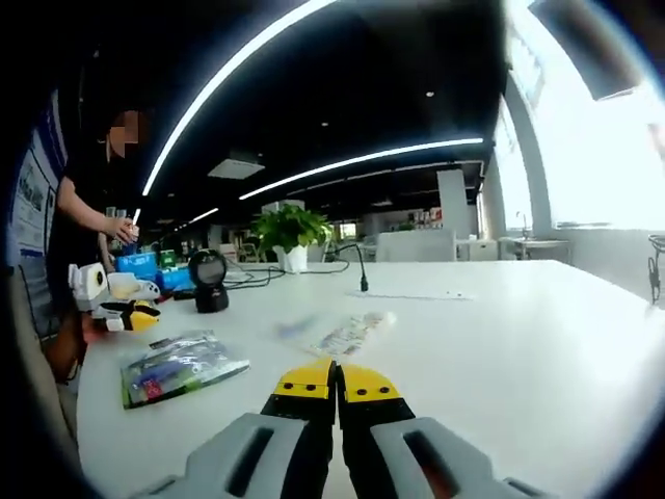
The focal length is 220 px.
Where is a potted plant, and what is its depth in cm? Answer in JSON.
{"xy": [285, 231], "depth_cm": 92.1}
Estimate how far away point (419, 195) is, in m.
4.86
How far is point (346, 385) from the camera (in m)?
0.08
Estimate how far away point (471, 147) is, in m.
3.56
